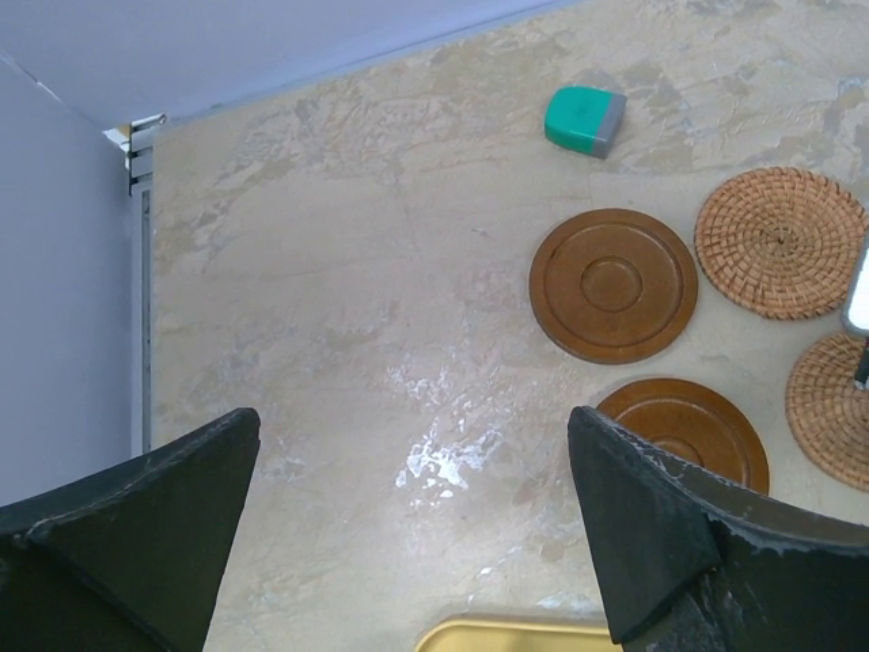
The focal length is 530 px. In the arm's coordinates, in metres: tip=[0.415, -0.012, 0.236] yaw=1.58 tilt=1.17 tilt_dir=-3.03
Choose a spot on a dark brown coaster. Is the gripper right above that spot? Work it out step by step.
Dark brown coaster: pixel (614, 275)
Spot straight below the gripper: (497, 472)
Offset right in the picture ≈ 0.086 m
Offset up in the picture ≈ 0.128 m
Picture right, in the arm's axes = (cos(yaw), sin(yaw)) = (cos(1.58), sin(1.58)) = (-0.009, 1.000)
Picture up, in the arm's axes = (-sin(yaw), cos(yaw)) = (-1.000, -0.009)
Move = offset right * picture right + offset up * picture up = 0.086 * (-0.009, 1.000) + 0.128 * (-1.000, -0.009) = (-0.129, 0.085) m
Target = tip + move = (0.415, -0.012) + (-0.129, 0.085) = (0.286, 0.073) m
Distance to move = sqrt((-0.129)^2 + 0.085^2) = 0.154 m
Lined up (within 0.02 m)? 0.154 >= 0.02, so no
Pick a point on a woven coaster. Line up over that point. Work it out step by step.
Woven coaster: pixel (780, 231)
Spot straight below the gripper: (497, 472)
Offset right in the picture ≈ 0.194 m
Offset up in the picture ≈ 0.150 m
Picture right, in the arm's axes = (cos(yaw), sin(yaw)) = (cos(1.58), sin(1.58)) = (-0.009, 1.000)
Picture up, in the arm's axes = (-sin(yaw), cos(yaw)) = (-1.000, -0.009)
Move = offset right * picture right + offset up * picture up = 0.194 * (-0.009, 1.000) + 0.150 * (-1.000, -0.009) = (-0.152, 0.193) m
Target = tip + move = (0.415, -0.012) + (-0.152, 0.193) = (0.263, 0.181) m
Distance to move = sqrt((-0.152)^2 + 0.193^2) = 0.246 m
Lined up before moving (within 0.02 m)? 0.246 >= 0.02, so no
